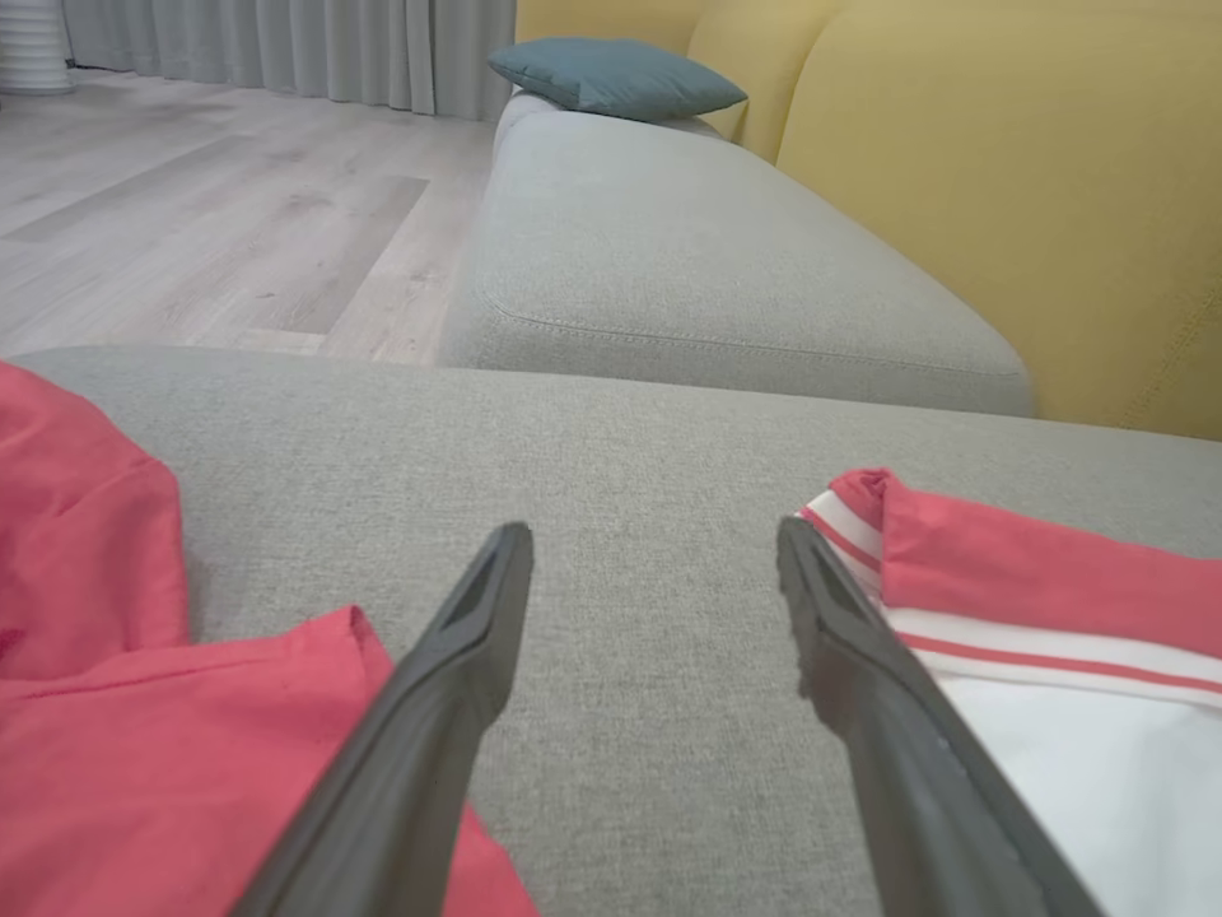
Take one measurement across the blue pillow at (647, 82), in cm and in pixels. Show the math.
Actual size ≈ 64.3 cm
Opposite edges: (490, 57), (747, 98)
Size in the image = √((747 - 490)² + (98 - 57)²) = 260 px
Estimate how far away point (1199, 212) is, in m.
0.494
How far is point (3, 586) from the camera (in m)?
0.144
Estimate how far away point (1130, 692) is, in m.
0.167
